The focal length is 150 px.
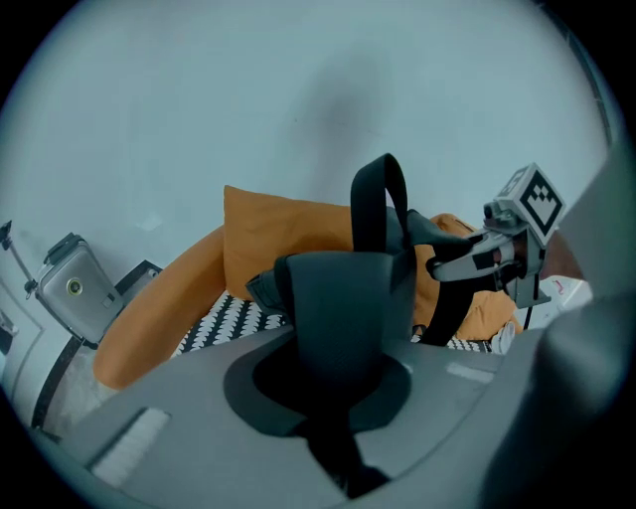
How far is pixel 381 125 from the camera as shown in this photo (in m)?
0.366

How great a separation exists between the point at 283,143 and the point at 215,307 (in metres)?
0.599

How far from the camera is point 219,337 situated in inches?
13.96

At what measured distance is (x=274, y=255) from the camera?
39.5 cm

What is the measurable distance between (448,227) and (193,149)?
988 mm

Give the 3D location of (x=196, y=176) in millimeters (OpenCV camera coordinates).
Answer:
(-532, -337, 514)

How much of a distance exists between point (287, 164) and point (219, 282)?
1.550 feet

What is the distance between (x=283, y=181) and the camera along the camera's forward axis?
19.98 inches

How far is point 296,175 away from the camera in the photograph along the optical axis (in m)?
0.491

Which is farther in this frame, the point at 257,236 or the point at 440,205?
the point at 440,205

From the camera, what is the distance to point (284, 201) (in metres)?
0.408

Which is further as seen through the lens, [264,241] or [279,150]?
[279,150]

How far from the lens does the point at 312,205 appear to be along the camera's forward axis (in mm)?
410

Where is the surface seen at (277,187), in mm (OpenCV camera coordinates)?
(-145, -242, 521)

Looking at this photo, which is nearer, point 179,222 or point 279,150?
point 279,150

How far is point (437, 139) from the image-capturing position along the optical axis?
34.9cm

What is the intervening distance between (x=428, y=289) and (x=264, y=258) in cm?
49.7
